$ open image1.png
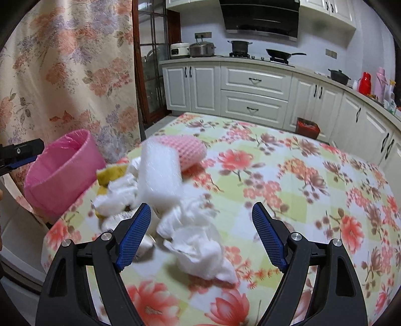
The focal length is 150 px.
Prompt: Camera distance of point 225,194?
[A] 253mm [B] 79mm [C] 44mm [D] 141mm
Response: A

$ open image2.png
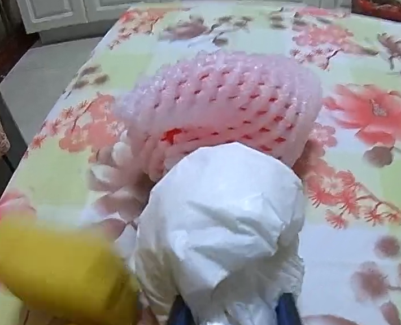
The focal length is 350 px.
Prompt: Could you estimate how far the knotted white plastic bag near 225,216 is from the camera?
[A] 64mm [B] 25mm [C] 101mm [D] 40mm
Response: C

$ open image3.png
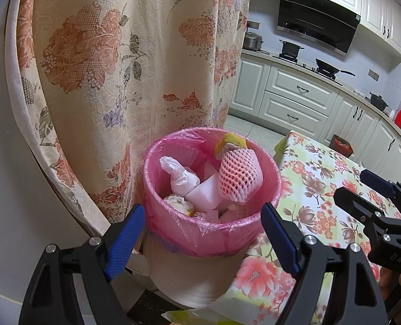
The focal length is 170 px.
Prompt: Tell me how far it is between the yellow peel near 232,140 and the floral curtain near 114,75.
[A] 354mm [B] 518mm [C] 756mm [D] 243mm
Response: D

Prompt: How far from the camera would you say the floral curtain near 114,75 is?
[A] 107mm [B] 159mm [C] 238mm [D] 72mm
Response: B

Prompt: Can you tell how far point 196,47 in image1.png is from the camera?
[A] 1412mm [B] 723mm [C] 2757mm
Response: A

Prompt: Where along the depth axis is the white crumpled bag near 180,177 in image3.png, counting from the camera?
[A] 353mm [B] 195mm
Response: A

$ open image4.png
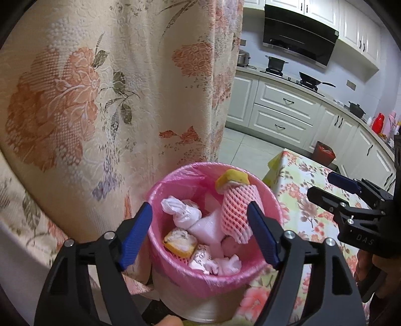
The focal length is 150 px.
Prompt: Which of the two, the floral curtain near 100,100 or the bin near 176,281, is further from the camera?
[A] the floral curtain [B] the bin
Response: B

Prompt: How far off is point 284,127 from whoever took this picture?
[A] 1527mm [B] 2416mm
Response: A

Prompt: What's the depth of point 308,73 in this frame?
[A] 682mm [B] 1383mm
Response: B

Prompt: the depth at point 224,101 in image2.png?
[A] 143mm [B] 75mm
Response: A

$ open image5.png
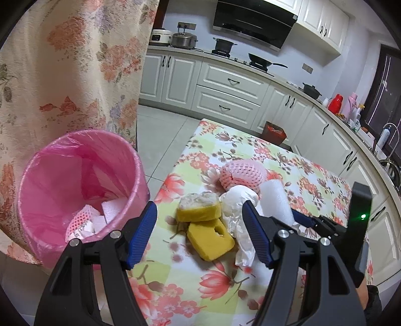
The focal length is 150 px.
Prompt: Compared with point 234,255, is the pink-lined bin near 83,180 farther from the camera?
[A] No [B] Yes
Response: B

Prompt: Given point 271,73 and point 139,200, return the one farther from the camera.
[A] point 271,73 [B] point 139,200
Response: A

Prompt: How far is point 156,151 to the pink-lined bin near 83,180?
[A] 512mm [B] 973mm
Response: B

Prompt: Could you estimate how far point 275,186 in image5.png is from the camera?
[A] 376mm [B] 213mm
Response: B

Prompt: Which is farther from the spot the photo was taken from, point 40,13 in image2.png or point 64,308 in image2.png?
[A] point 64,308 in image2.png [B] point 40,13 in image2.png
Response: B

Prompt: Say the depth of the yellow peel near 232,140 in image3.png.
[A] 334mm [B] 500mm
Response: A

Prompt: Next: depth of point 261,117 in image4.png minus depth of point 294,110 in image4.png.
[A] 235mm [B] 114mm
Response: A

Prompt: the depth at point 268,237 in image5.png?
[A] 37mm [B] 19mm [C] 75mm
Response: C

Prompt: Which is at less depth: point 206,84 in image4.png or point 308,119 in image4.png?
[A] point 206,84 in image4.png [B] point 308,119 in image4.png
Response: A

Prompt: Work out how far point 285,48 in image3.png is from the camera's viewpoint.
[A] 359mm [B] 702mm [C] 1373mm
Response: C

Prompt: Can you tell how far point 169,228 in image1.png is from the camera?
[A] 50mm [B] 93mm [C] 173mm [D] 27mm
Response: C

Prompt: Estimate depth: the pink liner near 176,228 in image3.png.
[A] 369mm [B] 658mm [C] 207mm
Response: C

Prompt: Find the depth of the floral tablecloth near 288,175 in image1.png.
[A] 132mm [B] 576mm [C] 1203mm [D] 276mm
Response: D

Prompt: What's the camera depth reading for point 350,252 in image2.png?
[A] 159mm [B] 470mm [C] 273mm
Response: A

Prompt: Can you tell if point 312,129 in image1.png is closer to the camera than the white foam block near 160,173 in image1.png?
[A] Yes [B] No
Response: B

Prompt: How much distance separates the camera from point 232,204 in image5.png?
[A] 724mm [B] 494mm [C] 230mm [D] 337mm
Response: C

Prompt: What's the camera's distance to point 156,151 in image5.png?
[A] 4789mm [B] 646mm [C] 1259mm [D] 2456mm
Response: C

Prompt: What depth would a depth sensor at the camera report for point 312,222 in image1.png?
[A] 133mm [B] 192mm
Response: B

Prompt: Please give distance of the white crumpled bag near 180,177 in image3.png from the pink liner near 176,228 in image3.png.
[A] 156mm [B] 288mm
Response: A

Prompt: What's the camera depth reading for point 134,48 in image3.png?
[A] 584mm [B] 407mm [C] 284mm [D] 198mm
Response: D

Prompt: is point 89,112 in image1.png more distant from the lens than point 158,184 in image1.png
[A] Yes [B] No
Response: A

